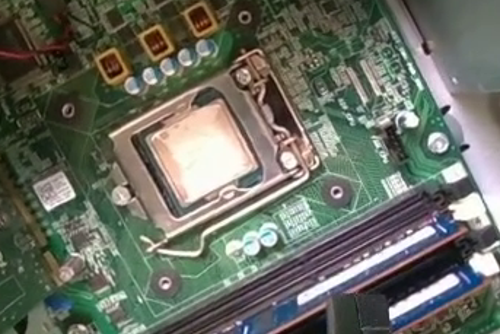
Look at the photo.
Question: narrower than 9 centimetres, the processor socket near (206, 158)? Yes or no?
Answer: Yes

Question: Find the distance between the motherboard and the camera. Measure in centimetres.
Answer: 21.4 centimetres

